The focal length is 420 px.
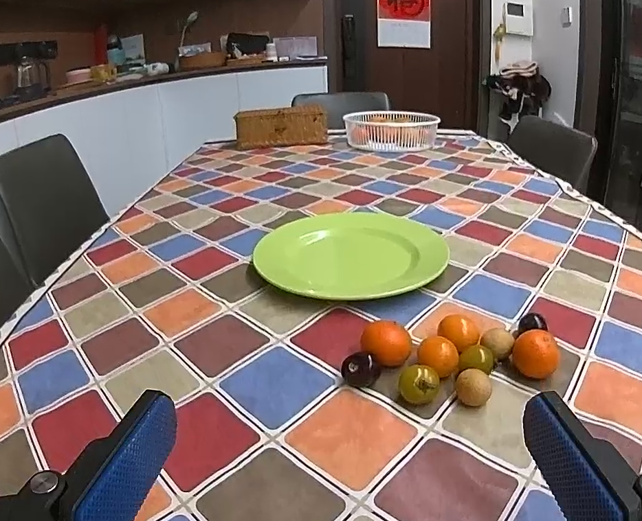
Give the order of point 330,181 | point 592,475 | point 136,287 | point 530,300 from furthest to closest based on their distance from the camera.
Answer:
point 330,181, point 136,287, point 530,300, point 592,475

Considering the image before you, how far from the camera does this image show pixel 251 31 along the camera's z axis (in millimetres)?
2131

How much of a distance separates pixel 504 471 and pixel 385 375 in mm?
121

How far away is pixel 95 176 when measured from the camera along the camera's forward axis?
1.403 meters

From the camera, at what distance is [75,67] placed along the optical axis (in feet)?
5.855

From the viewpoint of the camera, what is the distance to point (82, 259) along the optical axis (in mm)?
550

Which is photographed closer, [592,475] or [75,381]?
[592,475]

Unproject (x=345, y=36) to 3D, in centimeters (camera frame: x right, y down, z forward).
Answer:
(13.0, -137.0, 232.7)

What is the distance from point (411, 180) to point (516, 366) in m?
0.550

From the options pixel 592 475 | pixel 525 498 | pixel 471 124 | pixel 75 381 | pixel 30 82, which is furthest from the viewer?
pixel 471 124

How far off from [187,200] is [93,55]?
1926 mm

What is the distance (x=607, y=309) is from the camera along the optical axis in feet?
1.215

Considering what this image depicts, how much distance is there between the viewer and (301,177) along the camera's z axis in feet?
2.766

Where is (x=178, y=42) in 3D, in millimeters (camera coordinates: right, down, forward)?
(-844, -1268, 2130)

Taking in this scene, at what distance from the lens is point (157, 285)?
0.469 m

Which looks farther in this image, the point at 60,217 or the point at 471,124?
the point at 471,124

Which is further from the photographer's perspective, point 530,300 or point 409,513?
point 530,300

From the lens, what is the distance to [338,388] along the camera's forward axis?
0.309 metres

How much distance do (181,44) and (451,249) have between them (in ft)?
7.372

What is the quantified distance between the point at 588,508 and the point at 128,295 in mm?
475

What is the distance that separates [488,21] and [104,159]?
2.194 meters

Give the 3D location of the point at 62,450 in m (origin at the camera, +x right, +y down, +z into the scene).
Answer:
(-0.196, 0.138, 0.249)

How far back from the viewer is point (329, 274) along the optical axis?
18.04 inches
